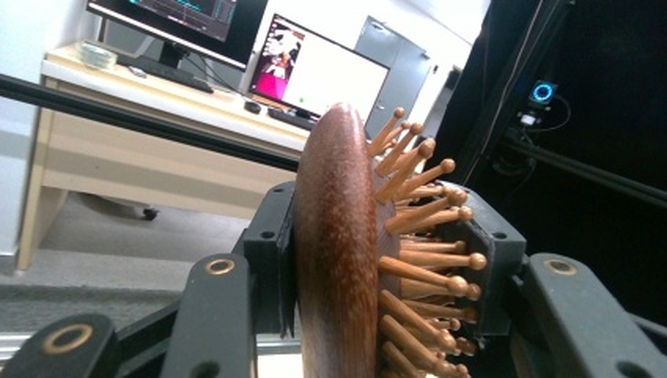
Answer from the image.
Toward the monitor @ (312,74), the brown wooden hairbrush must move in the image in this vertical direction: up.
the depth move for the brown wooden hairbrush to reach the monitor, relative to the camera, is farther
